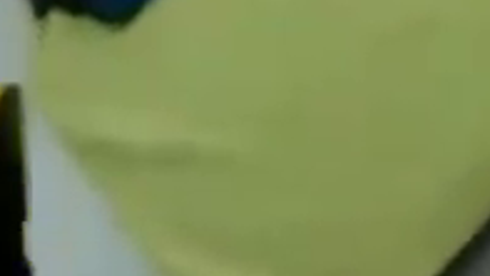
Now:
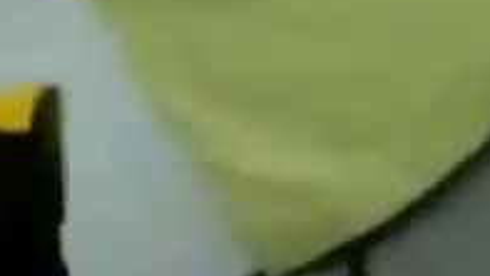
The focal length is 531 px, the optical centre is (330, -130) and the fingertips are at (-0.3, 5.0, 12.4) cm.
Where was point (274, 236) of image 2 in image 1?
out of view
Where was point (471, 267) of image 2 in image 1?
out of view
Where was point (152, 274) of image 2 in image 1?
out of view
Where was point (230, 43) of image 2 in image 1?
[206, 200]
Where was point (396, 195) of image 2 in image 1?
out of view
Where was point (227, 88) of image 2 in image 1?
[210, 239]
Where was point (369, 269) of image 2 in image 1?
out of view
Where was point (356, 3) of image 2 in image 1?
[319, 153]
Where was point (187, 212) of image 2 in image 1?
out of view
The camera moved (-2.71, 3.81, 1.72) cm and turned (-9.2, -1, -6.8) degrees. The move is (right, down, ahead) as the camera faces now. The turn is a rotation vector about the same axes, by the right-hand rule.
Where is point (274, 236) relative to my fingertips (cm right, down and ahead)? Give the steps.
Same point in image 1: out of view, so can't triangulate
Depth ≈ 16.4 cm
Right of the camera ≈ -2.1 cm
Down from the camera ≈ 13.8 cm
Offset = (right, down, depth) - fingertips = (-2.1, 13.8, 16.4) - (-0.3, 5.0, 12.4) = (-1.8, 8.8, 4.0) cm
If I closed now, would that point be between the fingertips? no
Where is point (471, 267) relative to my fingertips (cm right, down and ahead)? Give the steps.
Same point in image 1: out of view, so can't triangulate
Depth ≈ 16.4 cm
Right of the camera ≈ 5.7 cm
Down from the camera ≈ 16.0 cm
Offset = (right, down, depth) - fingertips = (5.7, 16.0, 16.4) - (-0.3, 5.0, 12.4) = (6.0, 11.0, 4.0) cm
If I closed now, would that point be between the fingertips? no
